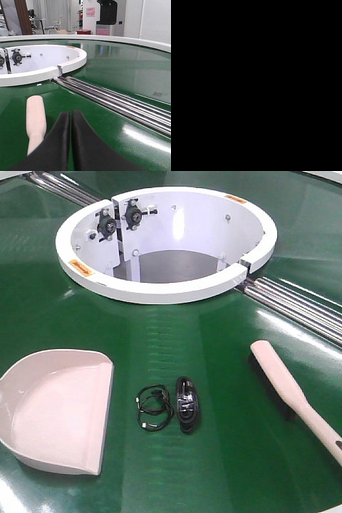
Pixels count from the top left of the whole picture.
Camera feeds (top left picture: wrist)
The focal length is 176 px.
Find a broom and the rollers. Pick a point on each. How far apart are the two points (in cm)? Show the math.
Broom: pixel (36, 123), depth ≈ 32.3 cm
Rollers: pixel (126, 103), depth ≈ 49.8 cm
Gap across the image ≈ 22.1 cm
Depth gap = 49.8 - 32.3 = 17.5 cm
Straight-line distance = sqrt(gap across the image^2 + depth gap^2) = sqrt(22.1^2 + 17.5^2) = 28.2 cm
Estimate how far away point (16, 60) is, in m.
1.119
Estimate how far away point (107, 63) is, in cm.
87.8
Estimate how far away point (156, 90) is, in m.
0.574
